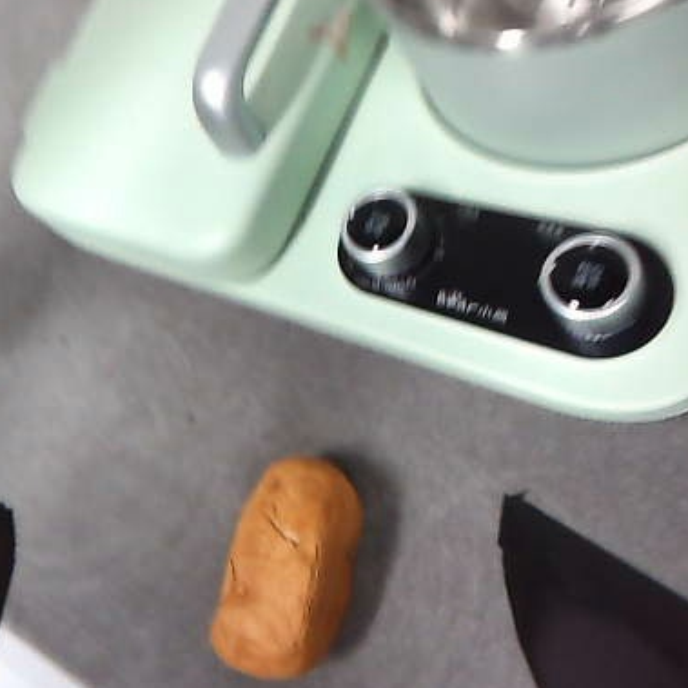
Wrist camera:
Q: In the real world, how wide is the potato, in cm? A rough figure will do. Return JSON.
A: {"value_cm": 5}
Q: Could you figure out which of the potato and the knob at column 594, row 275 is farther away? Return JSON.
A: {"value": "potato"}
